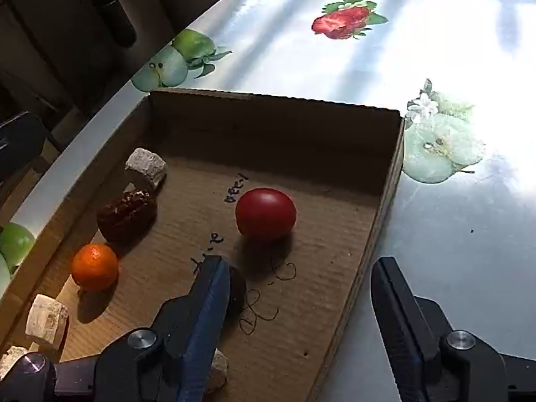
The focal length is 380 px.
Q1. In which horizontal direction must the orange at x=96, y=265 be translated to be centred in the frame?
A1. Right.

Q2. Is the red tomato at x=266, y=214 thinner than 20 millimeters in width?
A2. No.

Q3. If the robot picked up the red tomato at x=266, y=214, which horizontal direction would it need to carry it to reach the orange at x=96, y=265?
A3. Left.

